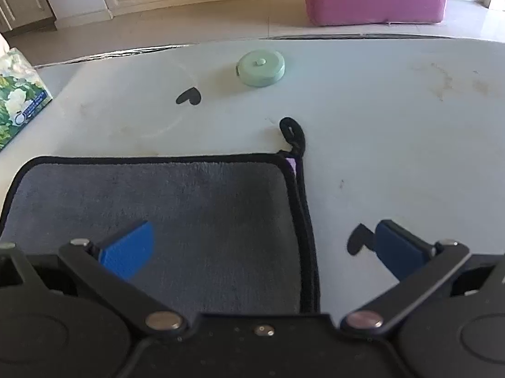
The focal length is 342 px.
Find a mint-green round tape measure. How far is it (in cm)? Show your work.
Position in the image: (261, 67)
Edges: (238, 75), (284, 60)
Size in pixels = sqrt((284 - 238)**2 + (75 - 60)**2) = 48 px
Physical size ~ 5.2 cm
Distance = focal length * physical size / size in pixels = 342 * 5.2 / 48 = 37.1 cm
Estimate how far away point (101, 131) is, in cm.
33.1
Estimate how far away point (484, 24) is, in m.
1.617
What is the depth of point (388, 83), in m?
0.338
